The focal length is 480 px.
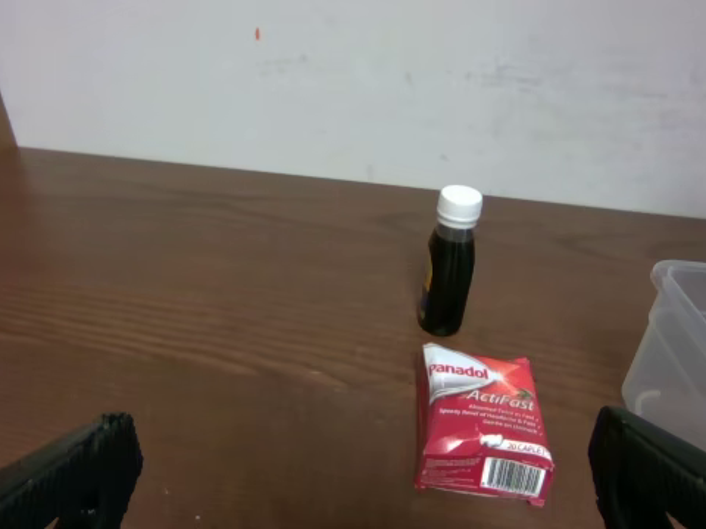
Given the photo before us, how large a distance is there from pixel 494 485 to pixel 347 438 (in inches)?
3.43

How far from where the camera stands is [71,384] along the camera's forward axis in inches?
12.32

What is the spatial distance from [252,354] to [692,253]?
463mm

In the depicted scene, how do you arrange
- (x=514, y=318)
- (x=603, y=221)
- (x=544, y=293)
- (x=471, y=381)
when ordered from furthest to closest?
(x=603, y=221) > (x=544, y=293) > (x=514, y=318) > (x=471, y=381)

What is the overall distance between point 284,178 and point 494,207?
26.5 centimetres

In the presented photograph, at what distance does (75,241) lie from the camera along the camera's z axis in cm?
46.5

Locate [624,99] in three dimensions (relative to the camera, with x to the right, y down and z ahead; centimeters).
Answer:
(28.8, -17.5, 50.2)

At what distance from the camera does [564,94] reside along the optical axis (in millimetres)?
509

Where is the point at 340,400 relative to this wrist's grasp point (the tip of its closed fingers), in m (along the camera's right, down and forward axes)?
(-0.007, 0.055, 0.219)

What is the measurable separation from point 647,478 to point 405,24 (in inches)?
20.25

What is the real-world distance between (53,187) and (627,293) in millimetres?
632

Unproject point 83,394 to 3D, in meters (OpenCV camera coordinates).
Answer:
(-0.174, 0.084, 0.306)

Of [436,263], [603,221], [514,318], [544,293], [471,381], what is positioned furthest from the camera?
[603,221]

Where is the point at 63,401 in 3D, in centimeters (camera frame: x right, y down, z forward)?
(-18.4, 8.7, 30.1)

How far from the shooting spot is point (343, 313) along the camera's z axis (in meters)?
0.390

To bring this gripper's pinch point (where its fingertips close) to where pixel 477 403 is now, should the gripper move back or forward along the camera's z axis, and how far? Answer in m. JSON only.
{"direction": "forward", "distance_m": 0.173}

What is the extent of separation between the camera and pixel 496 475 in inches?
9.95

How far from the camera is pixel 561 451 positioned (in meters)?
0.287

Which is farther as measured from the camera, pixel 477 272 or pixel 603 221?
pixel 603 221

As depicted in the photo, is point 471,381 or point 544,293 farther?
point 544,293

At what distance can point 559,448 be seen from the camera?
288 millimetres

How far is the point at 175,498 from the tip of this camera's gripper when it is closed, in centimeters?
20.3

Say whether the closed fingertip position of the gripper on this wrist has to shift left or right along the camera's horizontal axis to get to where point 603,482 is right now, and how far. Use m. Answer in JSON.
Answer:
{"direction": "right", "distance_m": 0.042}

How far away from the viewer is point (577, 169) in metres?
0.550

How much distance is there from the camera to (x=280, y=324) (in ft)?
1.228

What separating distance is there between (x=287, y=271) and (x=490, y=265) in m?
0.194

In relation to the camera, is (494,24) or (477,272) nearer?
(477,272)
